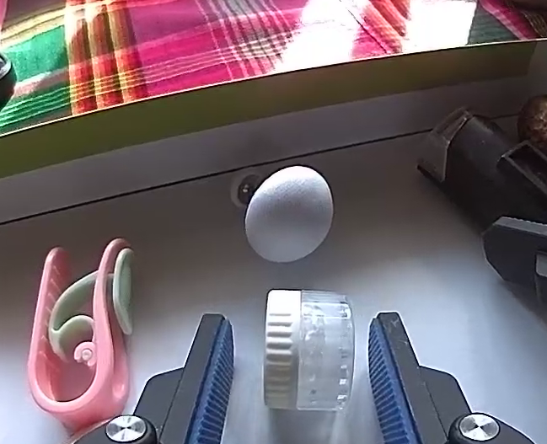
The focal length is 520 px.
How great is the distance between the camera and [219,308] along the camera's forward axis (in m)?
0.14

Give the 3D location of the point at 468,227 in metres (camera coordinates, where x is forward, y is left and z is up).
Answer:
(0.149, -0.058, -0.002)

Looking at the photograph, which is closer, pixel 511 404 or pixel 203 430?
pixel 203 430

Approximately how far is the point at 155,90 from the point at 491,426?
16.1cm

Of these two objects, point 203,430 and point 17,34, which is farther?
point 17,34

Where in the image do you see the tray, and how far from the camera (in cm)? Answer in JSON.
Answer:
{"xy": [95, 144], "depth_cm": 13.8}

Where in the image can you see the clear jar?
[308,348]

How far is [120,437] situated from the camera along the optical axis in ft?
0.26

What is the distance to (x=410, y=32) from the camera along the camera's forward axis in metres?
0.21

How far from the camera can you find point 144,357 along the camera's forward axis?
0.421 feet

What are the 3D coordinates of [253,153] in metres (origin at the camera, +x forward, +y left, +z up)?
(0.158, 0.006, 0.021)

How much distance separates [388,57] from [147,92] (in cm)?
9.2

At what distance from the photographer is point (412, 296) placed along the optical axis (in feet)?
0.45

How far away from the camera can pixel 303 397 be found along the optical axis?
105 mm

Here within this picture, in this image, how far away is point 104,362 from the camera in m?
0.11

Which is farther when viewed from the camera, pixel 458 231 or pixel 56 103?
pixel 56 103

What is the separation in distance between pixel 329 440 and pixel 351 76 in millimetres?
98

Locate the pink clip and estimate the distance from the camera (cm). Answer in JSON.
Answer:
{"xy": [85, 338], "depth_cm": 11.7}

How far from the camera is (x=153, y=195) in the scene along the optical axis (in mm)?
157

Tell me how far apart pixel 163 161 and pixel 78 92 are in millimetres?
67
